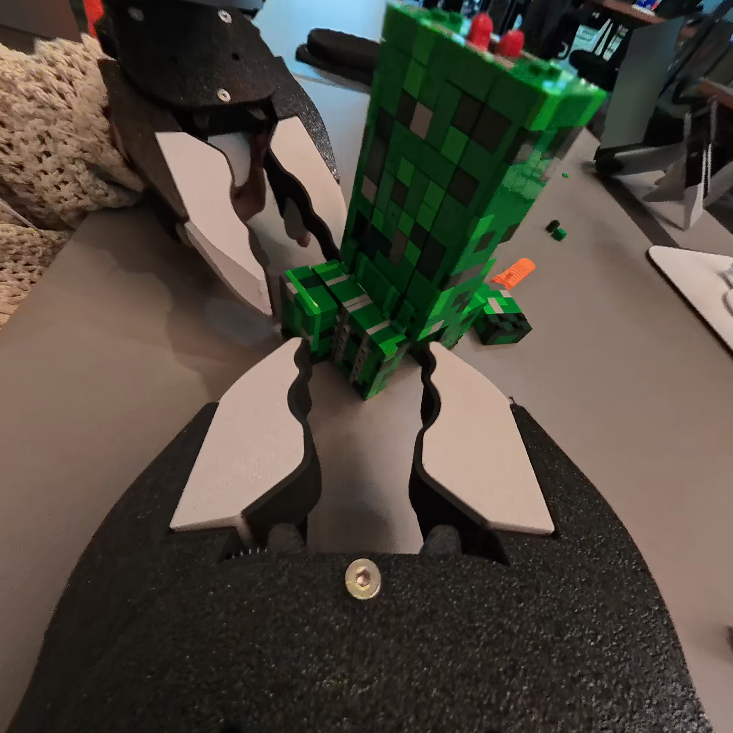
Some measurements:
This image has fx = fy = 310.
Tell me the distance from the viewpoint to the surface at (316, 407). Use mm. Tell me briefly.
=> The depth of the surface at (316, 407) is 173 mm.
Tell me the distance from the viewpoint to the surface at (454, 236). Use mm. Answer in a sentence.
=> The camera sees the surface at (454, 236) at a depth of 109 mm.
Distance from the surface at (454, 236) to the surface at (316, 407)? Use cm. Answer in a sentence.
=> The vector from the surface at (316, 407) to the surface at (454, 236) has a length of 11.1 cm.
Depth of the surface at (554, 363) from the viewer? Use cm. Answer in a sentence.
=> The distance from the camera to the surface at (554, 363) is 23.1 cm.
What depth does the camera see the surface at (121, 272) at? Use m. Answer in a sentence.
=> The distance from the camera to the surface at (121, 272) is 0.196 m.
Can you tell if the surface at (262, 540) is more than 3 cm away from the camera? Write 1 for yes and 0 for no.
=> 1
